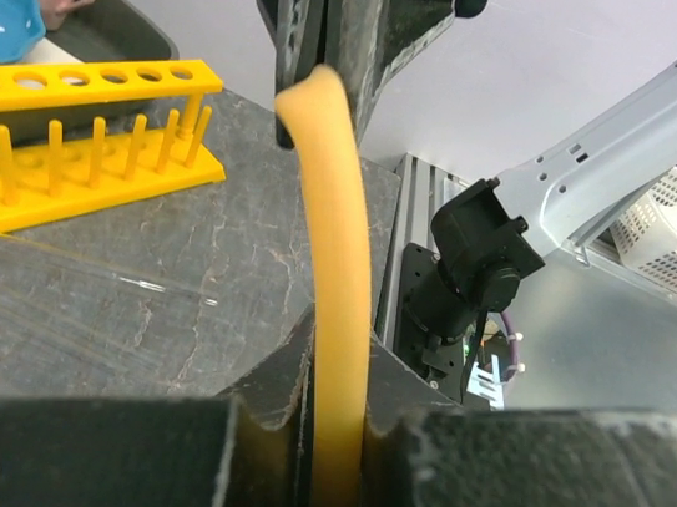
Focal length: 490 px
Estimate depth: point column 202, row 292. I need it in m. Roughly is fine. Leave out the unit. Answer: 0.40
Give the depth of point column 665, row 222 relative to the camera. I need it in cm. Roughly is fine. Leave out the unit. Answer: 69
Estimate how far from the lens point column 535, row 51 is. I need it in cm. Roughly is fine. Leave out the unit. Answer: 61
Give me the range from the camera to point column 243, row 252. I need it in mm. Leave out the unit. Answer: 453
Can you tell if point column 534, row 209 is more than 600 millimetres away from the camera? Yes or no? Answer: No
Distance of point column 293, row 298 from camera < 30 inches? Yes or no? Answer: Yes
